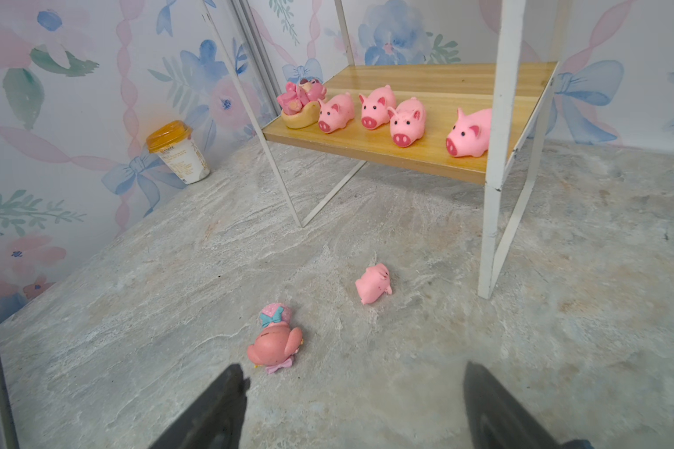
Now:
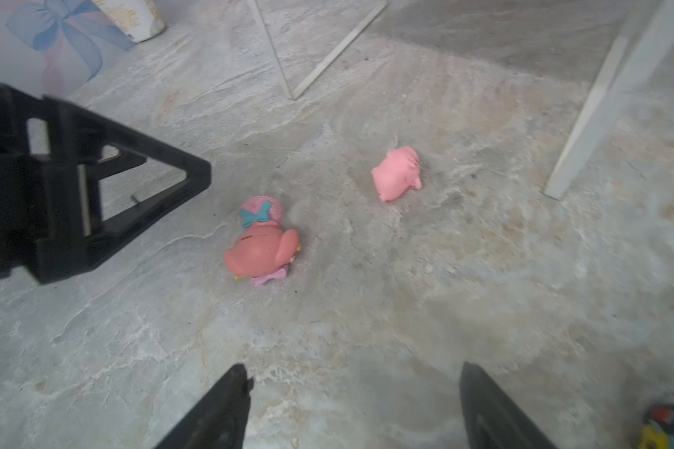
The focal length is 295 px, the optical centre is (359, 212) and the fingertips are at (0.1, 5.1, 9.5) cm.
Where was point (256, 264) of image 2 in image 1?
[270, 355]
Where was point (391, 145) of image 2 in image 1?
[372, 261]
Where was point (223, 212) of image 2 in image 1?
[246, 316]
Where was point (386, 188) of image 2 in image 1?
[365, 294]
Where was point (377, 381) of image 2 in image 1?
[358, 447]
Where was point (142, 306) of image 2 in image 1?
[180, 394]
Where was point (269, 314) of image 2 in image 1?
[278, 396]
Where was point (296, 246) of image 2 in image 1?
[300, 340]
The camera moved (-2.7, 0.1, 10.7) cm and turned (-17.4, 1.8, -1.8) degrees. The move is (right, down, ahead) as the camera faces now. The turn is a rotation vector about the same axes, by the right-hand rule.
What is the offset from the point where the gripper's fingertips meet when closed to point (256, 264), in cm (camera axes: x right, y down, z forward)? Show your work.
In image 1: (270, 355)
Lens distortion: small, but non-square pixels can throw off triangulation
Estimated depth ≈ 21.9 cm
Right of the camera ≈ -7.5 cm
Down from the camera ≈ 3.6 cm
From the fingertips = (right, down, depth) − fingertips = (-7.5, 3.6, 21.9) − (0.1, 5.1, 9.5) = (-7.6, -1.5, 12.4) cm
Would closing now pinch that exact spot? no
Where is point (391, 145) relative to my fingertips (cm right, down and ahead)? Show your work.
In image 1: (372, 261)
Lens distortion: small
Corrected for the turn = (372, 261) rotated by (17.4, -1.8, 1.8) degrees = (362, 171)
Shift in x = 362 − 391 = -29 px
Pixels from centre = 362 − 359 = 3 px
Depth = (focal length × move right − pixels from centre × move ahead) / shift = (295 × (-2.7) − 3 × 10.7) / (-29) = (-796.5 − 32.1) / (-29) = -828.6 / (-29) = 28.6 cm
Right of the camera ≈ 3.2 cm
Down from the camera ≈ -6.1 cm
From the fingertips = (right, down, depth) − fingertips = (3.2, -6.1, 28.6) − (0.1, 5.1, 9.5) = (3.1, -11.2, 19.1) cm
Would closing now pinch that exact spot? no
